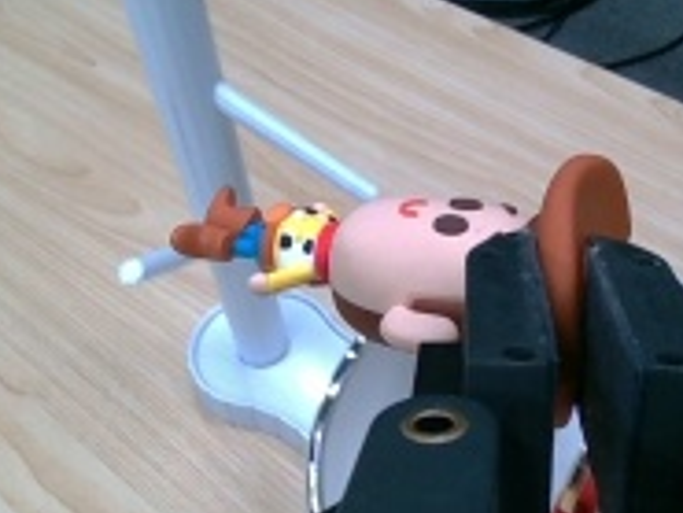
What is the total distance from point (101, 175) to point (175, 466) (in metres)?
0.18

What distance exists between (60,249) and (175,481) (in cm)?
14.0

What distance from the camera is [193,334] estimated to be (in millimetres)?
335

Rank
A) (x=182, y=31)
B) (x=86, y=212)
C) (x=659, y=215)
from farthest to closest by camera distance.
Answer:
(x=86, y=212), (x=659, y=215), (x=182, y=31)

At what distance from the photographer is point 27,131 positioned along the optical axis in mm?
460

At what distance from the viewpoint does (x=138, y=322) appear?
36.3 cm

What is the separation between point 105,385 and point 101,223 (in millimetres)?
94

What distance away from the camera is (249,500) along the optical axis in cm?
30.1

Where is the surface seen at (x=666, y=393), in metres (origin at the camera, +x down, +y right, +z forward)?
(0.013, 0.030, 0.071)

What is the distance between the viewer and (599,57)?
58.40 inches

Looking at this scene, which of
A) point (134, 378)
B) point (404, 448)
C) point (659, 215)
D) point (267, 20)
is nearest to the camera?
point (404, 448)

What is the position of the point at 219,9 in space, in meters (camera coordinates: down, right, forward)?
(-0.153, -0.072, 0.524)

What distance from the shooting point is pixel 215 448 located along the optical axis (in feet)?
1.04

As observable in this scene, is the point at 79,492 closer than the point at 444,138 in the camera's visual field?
Yes

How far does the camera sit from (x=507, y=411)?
0.250ft

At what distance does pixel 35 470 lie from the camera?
0.32 meters

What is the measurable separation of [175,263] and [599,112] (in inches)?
10.67

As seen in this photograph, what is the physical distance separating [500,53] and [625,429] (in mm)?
421

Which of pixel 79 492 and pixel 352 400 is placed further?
pixel 79 492

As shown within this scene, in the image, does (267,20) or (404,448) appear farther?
(267,20)

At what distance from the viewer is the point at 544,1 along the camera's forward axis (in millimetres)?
1594

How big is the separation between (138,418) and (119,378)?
0.074 feet

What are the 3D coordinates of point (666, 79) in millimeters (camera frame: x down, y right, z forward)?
(-333, 604, 1422)
